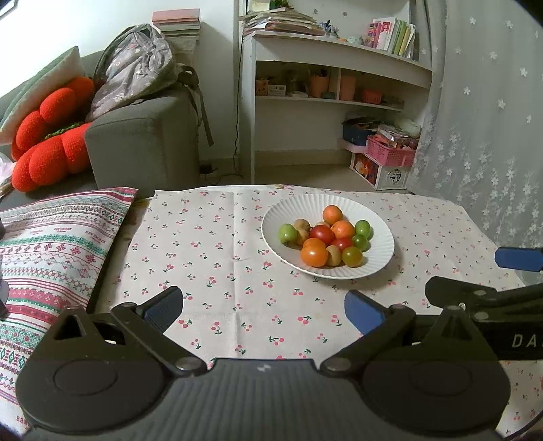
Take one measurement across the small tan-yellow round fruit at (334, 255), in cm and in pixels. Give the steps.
Real size ≈ 3.0 cm
Opposite edges: (334, 245), (334, 266)
Size in pixels = 266 - 245 = 21 px
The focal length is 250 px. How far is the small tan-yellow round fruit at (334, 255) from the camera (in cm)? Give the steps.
Distance = focal length · real size / size in pixels = 250 · 3.0 / 21 = 35.7 cm
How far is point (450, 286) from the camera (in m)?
0.118
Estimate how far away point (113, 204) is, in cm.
42.8
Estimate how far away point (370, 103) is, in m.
1.173
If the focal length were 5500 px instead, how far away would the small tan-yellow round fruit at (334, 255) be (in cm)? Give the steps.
Distance = focal length · real size / size in pixels = 5500 · 3.0 / 21 = 785.7 cm
